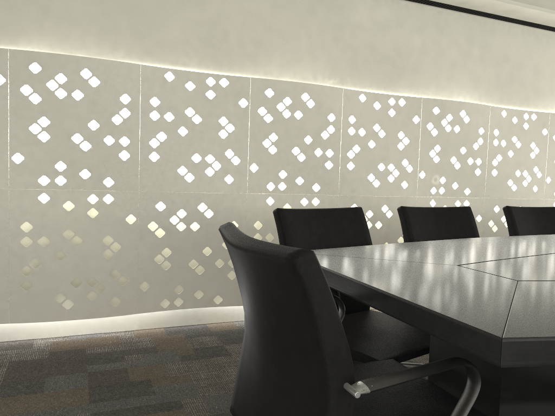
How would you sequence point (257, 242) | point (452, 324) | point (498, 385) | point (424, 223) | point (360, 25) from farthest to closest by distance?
point (360, 25), point (424, 223), point (498, 385), point (257, 242), point (452, 324)

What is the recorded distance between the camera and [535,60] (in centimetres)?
359

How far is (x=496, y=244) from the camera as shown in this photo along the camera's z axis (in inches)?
65.0

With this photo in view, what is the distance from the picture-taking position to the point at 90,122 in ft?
8.03

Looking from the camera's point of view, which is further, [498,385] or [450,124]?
[450,124]

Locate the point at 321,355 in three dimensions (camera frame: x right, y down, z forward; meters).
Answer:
(0.07, 0.23, 0.74)

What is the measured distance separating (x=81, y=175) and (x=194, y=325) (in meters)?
1.02

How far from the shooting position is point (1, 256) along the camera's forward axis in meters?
2.29

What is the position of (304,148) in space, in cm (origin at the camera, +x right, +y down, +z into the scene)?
(16, -35, 286)

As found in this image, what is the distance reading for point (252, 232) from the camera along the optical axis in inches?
109

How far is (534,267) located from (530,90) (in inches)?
114

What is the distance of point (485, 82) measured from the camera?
11.2ft

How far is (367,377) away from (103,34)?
2124 mm

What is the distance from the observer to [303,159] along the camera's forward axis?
9.41ft

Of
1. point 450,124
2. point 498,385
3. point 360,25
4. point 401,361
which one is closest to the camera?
point 498,385

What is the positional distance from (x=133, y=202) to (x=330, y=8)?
1646mm

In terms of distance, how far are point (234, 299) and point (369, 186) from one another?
3.59ft

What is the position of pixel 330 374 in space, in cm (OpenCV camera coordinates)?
(8, 26, 74)

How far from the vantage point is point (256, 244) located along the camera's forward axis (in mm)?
823

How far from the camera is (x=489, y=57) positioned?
11.2 ft

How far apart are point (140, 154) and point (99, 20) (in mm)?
701

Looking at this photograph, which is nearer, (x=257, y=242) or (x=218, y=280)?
(x=257, y=242)

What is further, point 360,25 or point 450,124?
point 450,124
